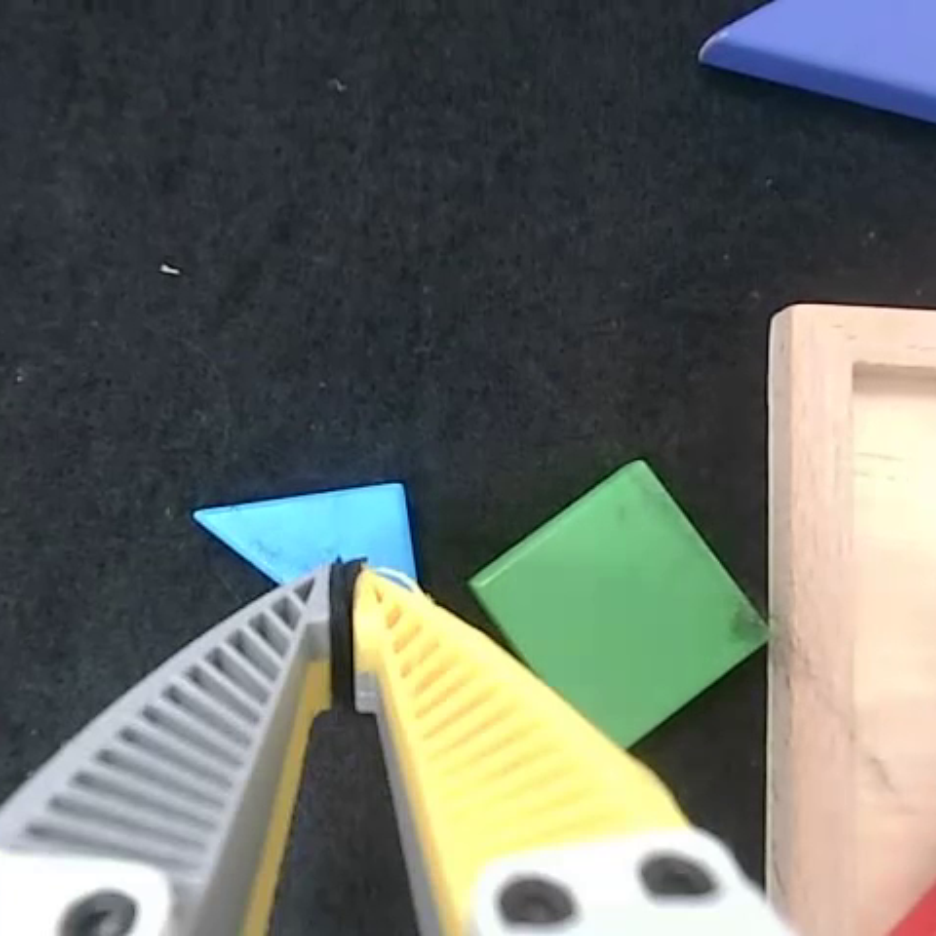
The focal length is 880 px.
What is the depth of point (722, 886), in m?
0.070
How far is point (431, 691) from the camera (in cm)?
9.9
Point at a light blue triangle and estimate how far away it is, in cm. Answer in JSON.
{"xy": [312, 529], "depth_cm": 14.1}
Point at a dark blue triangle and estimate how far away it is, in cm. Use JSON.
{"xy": [894, 59], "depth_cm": 15.4}
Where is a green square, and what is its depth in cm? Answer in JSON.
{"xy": [617, 601], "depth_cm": 14.0}
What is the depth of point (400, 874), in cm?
14.1
